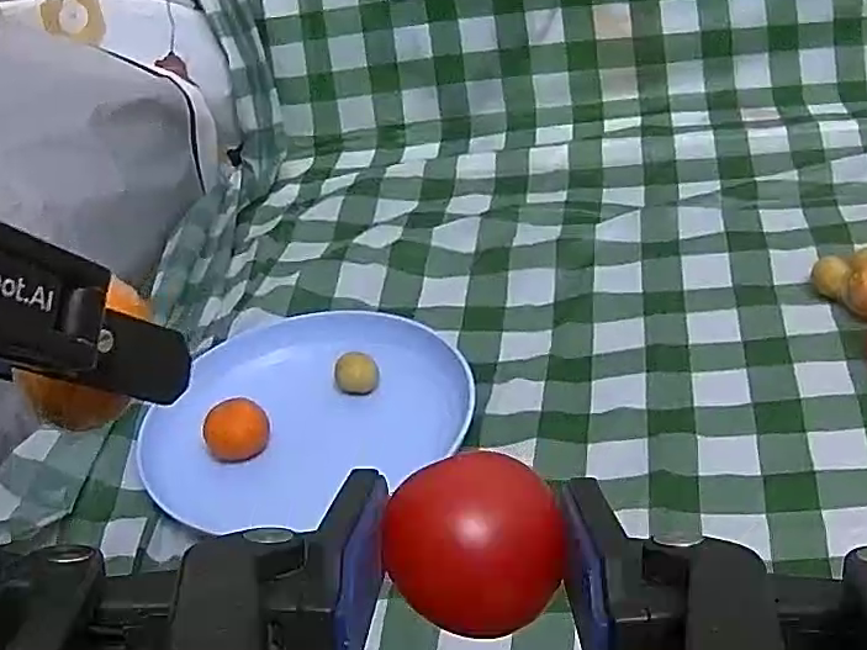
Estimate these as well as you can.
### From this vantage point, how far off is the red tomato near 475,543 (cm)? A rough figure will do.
approx. 12 cm

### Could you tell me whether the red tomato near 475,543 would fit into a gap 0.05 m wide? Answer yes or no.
yes

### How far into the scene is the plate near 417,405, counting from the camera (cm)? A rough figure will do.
approx. 53 cm

